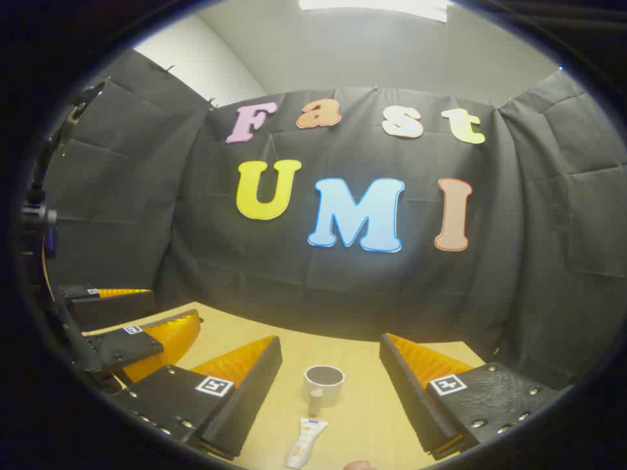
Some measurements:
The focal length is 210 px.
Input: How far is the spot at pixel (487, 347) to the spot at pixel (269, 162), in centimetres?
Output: It comes to 144.0 centimetres.
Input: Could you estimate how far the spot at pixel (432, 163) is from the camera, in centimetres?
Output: Estimated at 77.0 centimetres.
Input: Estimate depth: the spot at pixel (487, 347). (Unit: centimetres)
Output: Roughly 52.3 centimetres.
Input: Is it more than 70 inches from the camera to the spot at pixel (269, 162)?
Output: No.
